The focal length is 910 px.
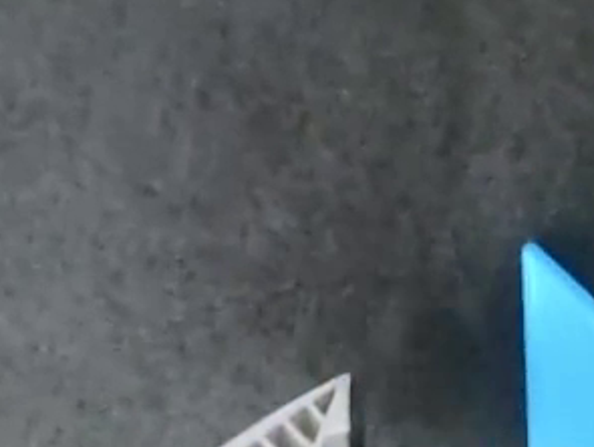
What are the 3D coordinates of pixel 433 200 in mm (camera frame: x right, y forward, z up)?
(18, 123, 3)

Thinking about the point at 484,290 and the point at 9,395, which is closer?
the point at 484,290

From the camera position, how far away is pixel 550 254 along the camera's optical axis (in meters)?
0.118

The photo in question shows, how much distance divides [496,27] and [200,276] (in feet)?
0.181

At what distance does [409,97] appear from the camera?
0.122 metres

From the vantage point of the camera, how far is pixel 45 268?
14.4 centimetres

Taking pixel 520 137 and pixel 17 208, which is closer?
pixel 520 137

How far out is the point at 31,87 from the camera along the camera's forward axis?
5.56 inches

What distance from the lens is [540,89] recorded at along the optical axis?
0.380 feet

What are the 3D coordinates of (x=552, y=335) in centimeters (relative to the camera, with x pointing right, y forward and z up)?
(3.3, 11.5, -1.4)

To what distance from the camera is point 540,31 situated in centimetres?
11.5

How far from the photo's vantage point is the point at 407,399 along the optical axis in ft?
0.418

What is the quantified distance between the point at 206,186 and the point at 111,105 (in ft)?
0.059

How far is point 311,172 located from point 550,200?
33 millimetres

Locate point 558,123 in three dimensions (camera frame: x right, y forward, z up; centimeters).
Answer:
(3.4, 11.6, 1.3)

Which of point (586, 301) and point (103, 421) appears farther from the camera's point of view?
point (103, 421)

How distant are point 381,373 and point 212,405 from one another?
1.06 inches

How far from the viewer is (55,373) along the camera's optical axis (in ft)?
0.479

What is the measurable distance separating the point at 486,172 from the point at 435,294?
18 millimetres

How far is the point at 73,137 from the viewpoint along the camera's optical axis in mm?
140

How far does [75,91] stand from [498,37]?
0.202ft
